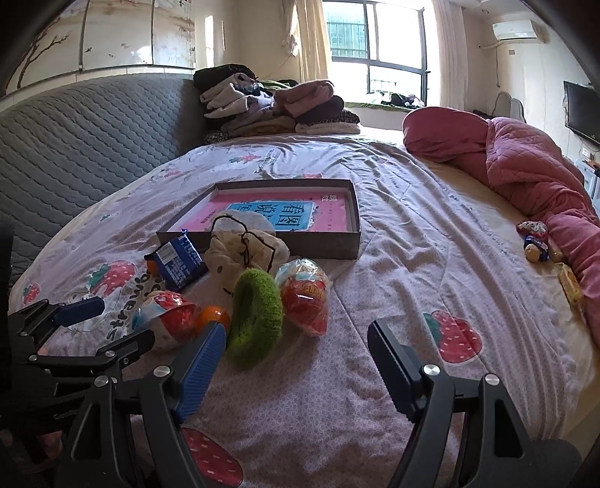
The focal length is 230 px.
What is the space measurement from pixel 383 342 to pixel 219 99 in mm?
1570

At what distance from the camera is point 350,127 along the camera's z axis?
3.805 ft

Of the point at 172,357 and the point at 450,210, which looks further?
the point at 450,210

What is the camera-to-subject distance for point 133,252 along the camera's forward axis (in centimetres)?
32.7

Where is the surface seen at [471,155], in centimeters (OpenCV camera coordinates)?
(61.3, -37.8, 57.6)

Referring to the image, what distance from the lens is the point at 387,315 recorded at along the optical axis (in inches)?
8.13

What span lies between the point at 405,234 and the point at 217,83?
5.168 ft

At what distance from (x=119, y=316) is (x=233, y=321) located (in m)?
0.160

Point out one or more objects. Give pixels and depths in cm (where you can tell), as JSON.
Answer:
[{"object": "blue snack packet", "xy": [179, 263], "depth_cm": 24.5}, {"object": "red snack bag", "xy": [305, 296], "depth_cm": 17.9}, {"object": "green knitted ring", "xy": [257, 318]}, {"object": "cream scrunchie", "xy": [240, 255], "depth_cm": 24.9}, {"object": "shallow grey box", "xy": [348, 214], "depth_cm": 36.8}]

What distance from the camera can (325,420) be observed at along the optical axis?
0.136 meters

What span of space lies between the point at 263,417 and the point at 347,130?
1.397 metres

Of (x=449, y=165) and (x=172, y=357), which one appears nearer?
(x=172, y=357)

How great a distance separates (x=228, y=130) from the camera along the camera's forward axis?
1263 millimetres

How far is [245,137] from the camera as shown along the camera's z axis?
1204mm

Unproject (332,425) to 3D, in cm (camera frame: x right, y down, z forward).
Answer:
(2.4, 11.5, 13.3)

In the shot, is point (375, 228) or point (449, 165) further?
point (449, 165)

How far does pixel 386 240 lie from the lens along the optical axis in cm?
29.8

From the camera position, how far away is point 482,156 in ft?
1.733
